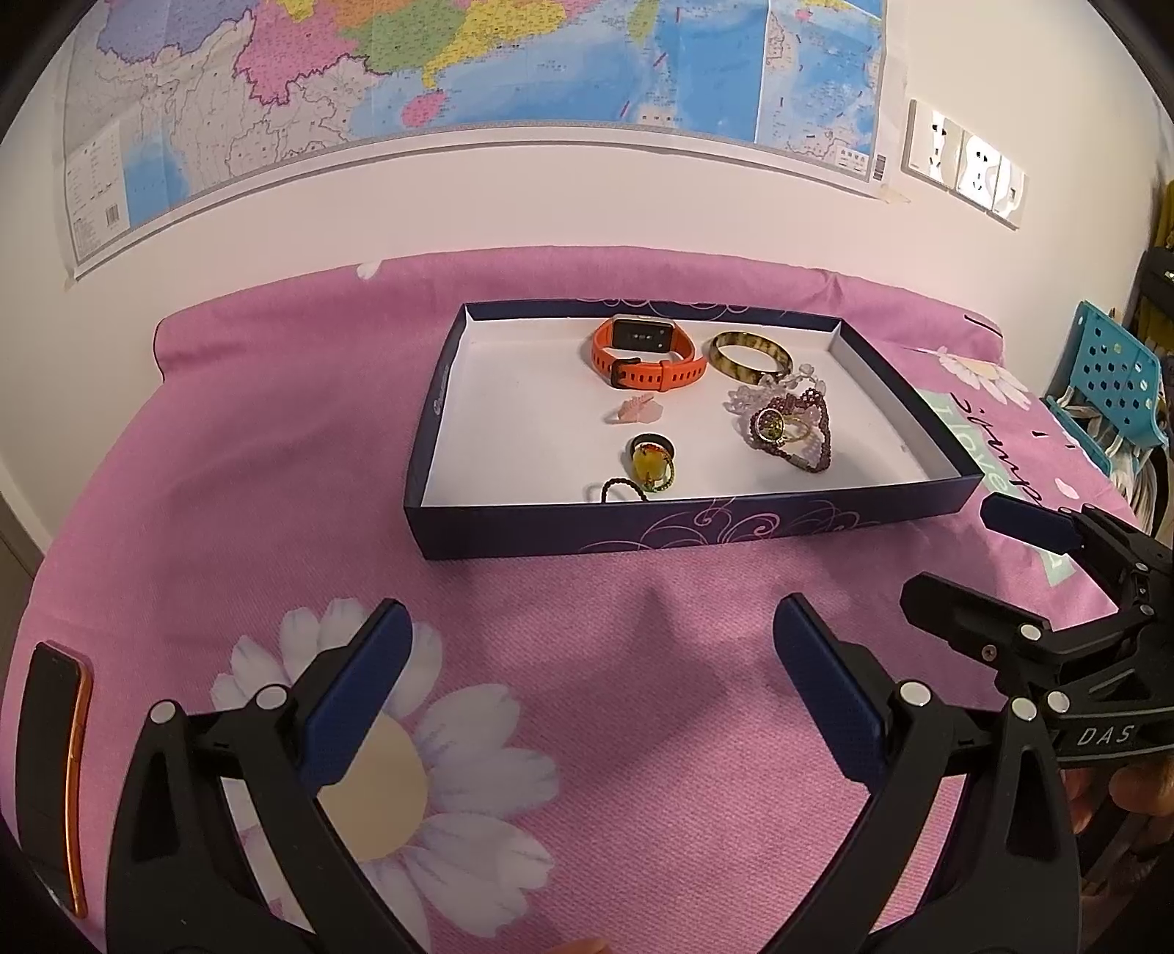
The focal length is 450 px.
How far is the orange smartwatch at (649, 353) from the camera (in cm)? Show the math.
Actual size ≈ 7.0 cm
Opposite edges: (591, 349), (705, 358)
Size in pixels = √((705 - 591)² + (358 - 349)²) = 114 px
Depth = focal length × actual size / size in pixels = 450 × 7.0 / 114 = 27.6 cm
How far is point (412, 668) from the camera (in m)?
0.140
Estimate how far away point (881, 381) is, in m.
0.274
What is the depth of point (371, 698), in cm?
8.2
